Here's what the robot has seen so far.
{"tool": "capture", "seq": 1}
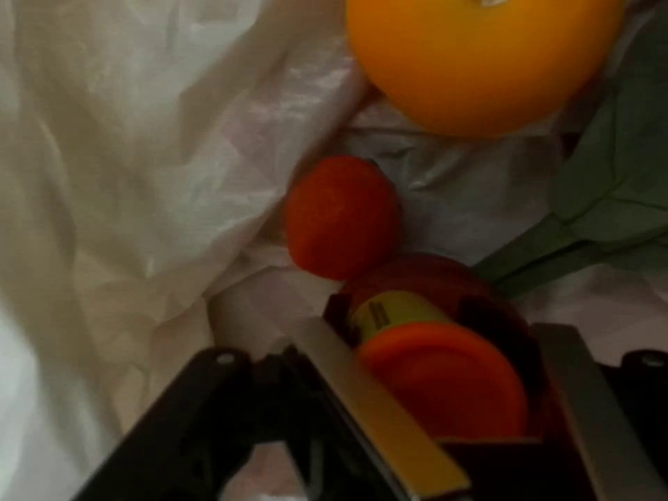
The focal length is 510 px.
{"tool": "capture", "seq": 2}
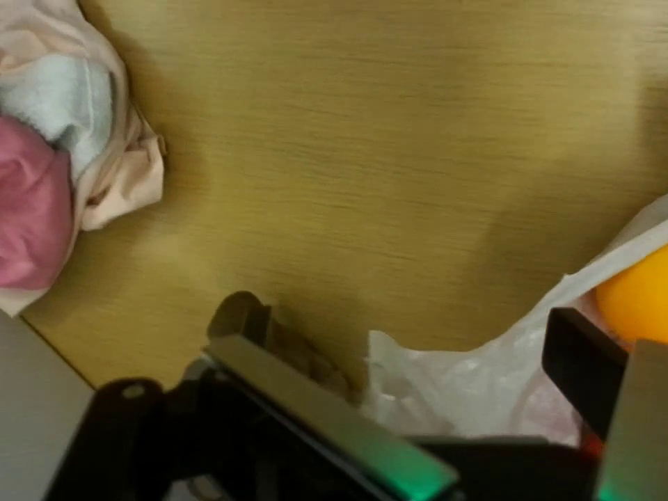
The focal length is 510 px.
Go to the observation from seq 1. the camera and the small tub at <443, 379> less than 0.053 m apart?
Nope
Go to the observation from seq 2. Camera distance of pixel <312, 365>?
Depth: 0.353 m.
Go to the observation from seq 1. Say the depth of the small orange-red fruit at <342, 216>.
Its depth is about 0.189 m.
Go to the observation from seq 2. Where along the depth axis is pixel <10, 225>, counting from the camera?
I'd say 0.332 m.
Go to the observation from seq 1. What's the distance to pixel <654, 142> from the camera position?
About 0.154 m.
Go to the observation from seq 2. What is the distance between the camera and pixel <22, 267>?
I'd estimate 0.348 m.
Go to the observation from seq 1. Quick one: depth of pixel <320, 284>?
That's 0.239 m.
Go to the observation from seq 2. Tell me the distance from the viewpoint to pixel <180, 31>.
Maybe 0.352 m.
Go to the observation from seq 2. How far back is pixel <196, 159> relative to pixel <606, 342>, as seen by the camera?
That's about 0.232 m.
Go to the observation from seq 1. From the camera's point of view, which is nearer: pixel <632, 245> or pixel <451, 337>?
Pixel <451, 337> is the nearer one.
